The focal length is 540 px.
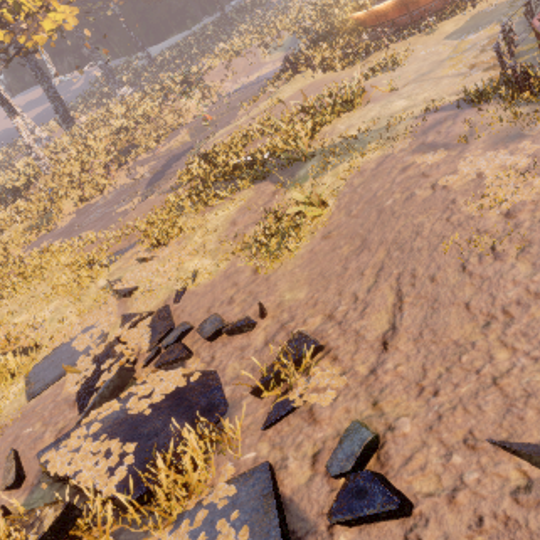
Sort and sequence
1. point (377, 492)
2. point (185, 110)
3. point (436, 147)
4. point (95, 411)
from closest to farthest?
point (377, 492)
point (95, 411)
point (436, 147)
point (185, 110)

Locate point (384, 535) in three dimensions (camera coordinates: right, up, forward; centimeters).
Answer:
(101, -223, 474)

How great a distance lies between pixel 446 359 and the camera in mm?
5962

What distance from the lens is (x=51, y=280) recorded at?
15334 millimetres

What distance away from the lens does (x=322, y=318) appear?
26.0 ft

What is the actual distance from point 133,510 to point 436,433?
3450 millimetres

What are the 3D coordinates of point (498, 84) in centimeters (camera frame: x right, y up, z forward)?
(517, 419, 1115)

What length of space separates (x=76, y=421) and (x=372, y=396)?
16.2 feet

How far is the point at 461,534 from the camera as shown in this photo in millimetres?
4357

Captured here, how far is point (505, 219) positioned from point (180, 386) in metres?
5.16

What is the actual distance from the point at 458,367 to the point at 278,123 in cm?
1378

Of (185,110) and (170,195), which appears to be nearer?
(170,195)

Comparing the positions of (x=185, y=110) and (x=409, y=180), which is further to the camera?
(x=185, y=110)

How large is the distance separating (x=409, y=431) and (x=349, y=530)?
107 centimetres

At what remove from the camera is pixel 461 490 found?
4.64 meters

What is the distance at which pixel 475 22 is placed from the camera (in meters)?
18.5

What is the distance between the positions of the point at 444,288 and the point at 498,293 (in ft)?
2.40

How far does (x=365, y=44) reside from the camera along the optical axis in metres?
24.2

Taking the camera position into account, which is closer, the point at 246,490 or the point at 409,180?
the point at 246,490

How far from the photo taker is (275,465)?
6.12 m

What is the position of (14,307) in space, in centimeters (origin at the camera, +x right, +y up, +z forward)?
(-619, -79, 1479)

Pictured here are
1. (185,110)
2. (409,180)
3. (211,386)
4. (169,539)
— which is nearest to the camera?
(169,539)

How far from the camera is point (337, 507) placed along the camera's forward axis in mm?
5078
